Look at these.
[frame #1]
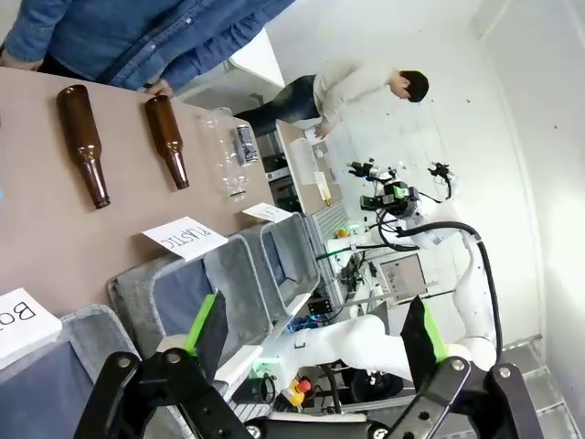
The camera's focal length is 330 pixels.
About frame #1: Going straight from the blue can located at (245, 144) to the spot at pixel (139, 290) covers sixty-two centimetres.
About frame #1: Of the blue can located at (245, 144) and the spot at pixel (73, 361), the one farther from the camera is the blue can located at (245, 144).
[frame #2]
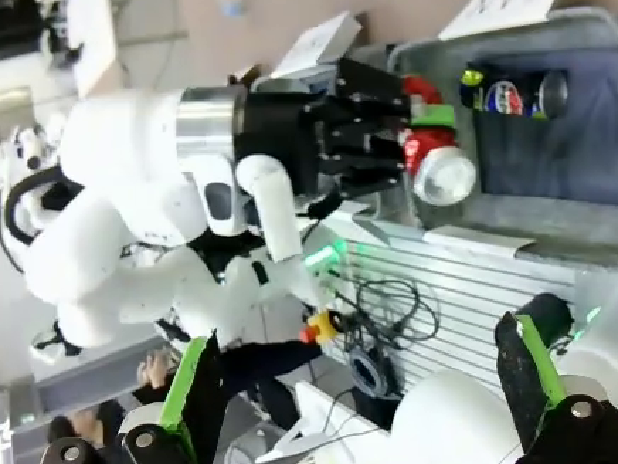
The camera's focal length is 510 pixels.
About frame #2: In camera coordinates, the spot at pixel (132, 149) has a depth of forty-three centimetres.
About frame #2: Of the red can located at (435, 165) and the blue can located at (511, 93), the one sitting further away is the blue can.
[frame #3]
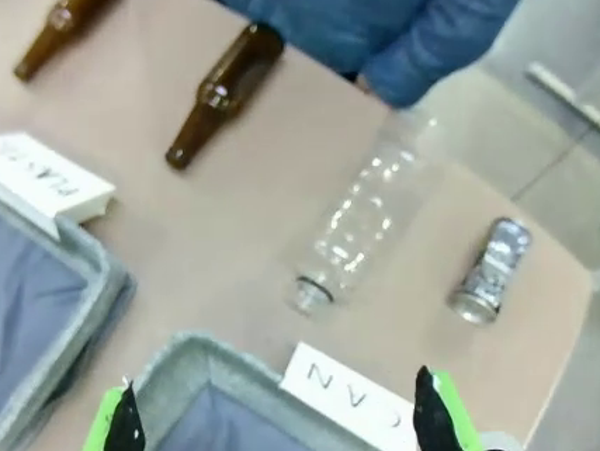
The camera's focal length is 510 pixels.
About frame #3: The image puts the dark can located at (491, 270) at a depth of fifty-one centimetres.
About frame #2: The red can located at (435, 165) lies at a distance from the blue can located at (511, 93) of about eighteen centimetres.
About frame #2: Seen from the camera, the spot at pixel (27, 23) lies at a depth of four hundred eighty centimetres.
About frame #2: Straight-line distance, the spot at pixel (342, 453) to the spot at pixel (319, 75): ninety-six centimetres.
